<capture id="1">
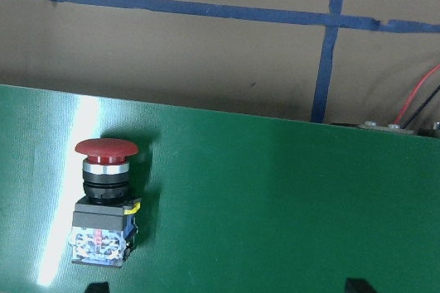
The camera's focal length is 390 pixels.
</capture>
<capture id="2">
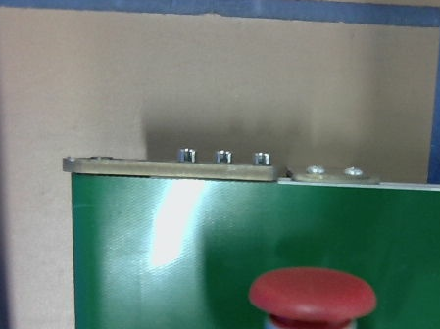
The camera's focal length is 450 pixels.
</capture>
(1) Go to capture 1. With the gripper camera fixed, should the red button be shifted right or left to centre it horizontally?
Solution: right
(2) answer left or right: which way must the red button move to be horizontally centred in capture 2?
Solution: left
